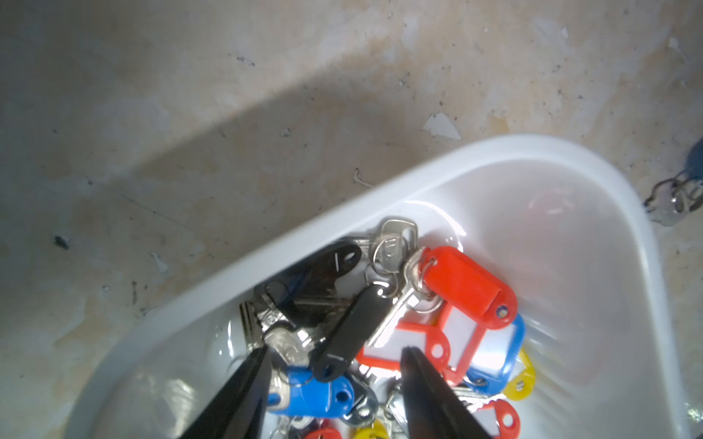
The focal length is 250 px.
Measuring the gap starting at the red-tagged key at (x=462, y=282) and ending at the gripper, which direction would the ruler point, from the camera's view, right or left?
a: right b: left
b
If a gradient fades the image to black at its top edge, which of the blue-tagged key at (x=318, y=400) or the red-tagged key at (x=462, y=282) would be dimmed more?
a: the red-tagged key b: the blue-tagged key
a
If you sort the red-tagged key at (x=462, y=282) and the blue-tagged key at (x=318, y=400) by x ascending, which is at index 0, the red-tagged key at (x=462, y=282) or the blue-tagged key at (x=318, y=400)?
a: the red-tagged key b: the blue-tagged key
b
